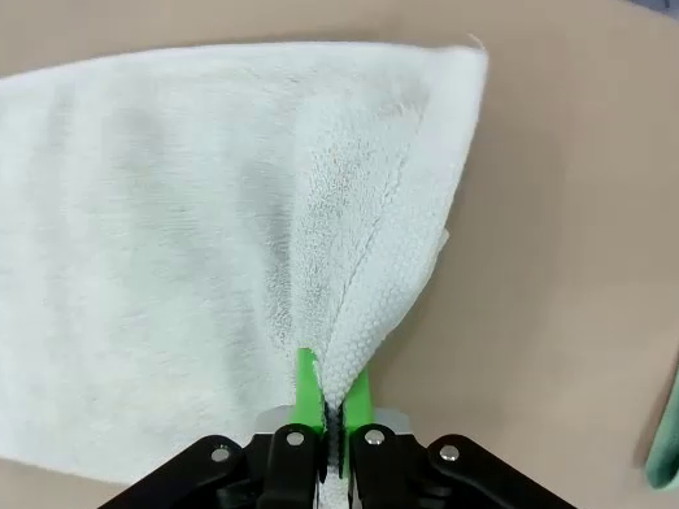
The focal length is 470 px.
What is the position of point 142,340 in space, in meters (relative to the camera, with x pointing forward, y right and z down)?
(0.179, -0.081, 0.035)

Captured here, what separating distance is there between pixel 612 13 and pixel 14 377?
0.34 metres

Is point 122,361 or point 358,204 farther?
point 122,361

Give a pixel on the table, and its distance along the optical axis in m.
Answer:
(551,299), 0.193 m

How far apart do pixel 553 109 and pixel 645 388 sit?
0.510 feet

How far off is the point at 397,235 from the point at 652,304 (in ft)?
0.51

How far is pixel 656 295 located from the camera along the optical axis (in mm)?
194

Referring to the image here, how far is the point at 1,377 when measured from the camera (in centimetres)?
20.4

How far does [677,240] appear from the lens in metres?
0.19

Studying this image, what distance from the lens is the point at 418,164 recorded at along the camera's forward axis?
12.7 cm

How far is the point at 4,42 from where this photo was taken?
0.521 ft

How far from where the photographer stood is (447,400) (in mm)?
207

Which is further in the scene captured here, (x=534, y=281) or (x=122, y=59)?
(x=534, y=281)

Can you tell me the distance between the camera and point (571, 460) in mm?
220

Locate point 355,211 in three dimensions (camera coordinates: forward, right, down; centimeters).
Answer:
(13.7, 0.5, -1.3)

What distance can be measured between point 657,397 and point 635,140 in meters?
0.14

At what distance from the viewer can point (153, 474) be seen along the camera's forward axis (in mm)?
90

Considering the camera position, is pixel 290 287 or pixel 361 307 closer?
pixel 361 307
